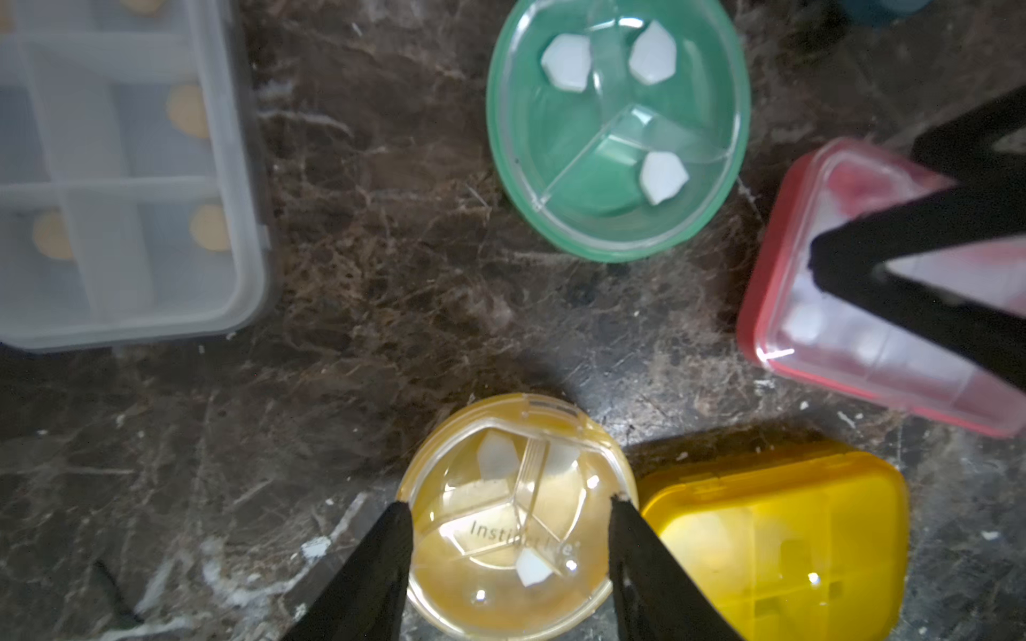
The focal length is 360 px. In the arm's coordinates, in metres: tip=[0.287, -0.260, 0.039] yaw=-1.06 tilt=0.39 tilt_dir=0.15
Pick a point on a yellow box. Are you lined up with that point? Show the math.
Yellow box: at (785, 526)
Going straight down, the gripper lands at: (501, 489)
Error right in the image ~ 0.095 m
Error up in the image ~ -0.017 m
Image right, in the arm's axes = (cos(yaw), sin(yaw)) = (cos(-1.06), sin(-1.06)) = (0.489, -0.872)
Image up, in the arm's axes = (-sin(yaw), cos(yaw)) = (0.872, 0.489)
Move = error right * image right + error up * image up = 0.095 * (0.489, -0.872) + (-0.017) * (0.872, 0.489) = (0.032, -0.091) m
Goal = tip + move = (0.287, -0.260) + (0.032, -0.091) = (0.319, -0.351) m
Length of the move = sqrt(0.032**2 + (-0.091)**2) = 0.096 m
Lined up (within 0.02 m)? 0.096 >= 0.02, so no
